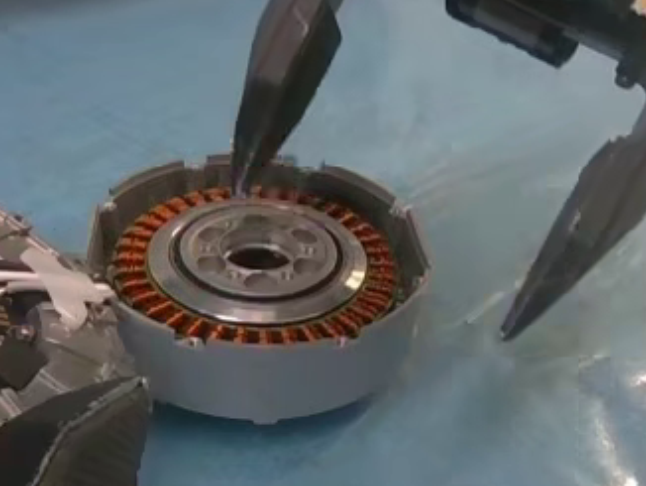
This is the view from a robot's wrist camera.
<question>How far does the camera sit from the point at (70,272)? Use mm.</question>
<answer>178</answer>
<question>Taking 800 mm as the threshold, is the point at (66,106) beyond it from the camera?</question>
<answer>No</answer>
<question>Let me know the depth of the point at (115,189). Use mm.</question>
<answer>221</answer>
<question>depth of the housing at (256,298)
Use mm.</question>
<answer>199</answer>
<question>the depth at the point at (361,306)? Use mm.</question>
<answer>208</answer>
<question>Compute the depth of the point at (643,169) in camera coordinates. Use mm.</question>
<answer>195</answer>
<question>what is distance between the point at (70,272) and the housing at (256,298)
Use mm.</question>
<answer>46</answer>
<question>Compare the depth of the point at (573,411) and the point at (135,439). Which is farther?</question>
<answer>point at (573,411)</answer>
